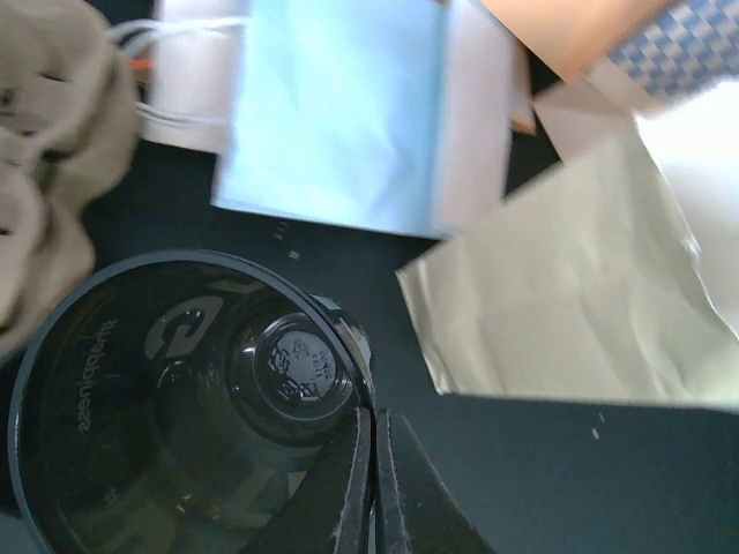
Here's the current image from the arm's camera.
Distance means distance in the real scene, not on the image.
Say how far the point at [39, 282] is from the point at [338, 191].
21.3 centimeters
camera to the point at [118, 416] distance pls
13.0 centimeters
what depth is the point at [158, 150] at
36.7 centimeters
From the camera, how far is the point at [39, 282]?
24.4 centimeters
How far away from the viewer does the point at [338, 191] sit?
37.1 centimeters
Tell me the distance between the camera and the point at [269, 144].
33.2 centimeters
